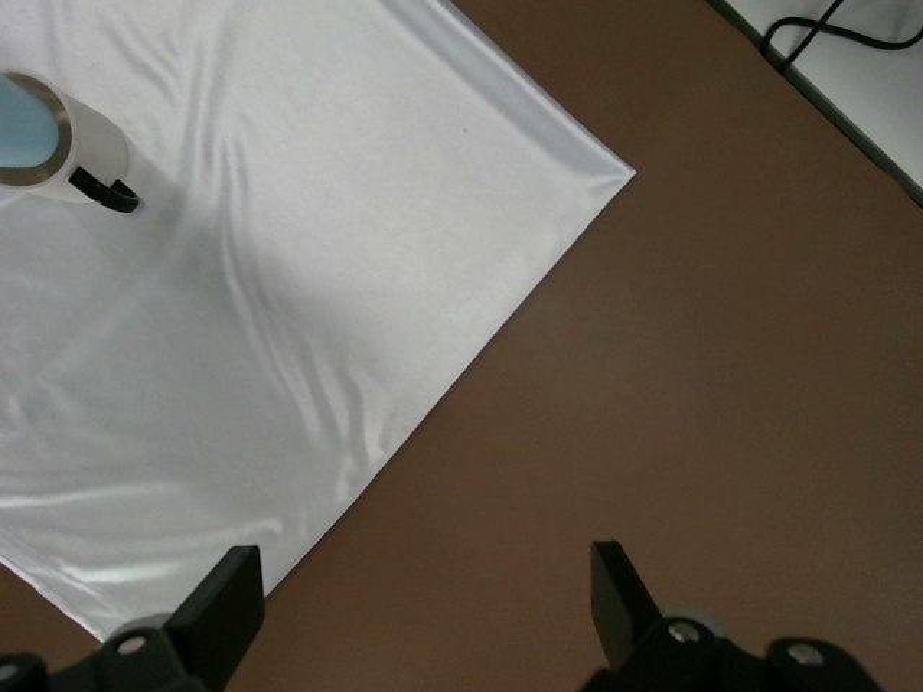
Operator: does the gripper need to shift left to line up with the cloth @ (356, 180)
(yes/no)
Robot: Yes.
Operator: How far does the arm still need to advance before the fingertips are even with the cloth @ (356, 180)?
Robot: 390 mm.
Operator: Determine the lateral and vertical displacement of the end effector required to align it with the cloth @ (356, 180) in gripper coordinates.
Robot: Left 88 mm; up 175 mm.
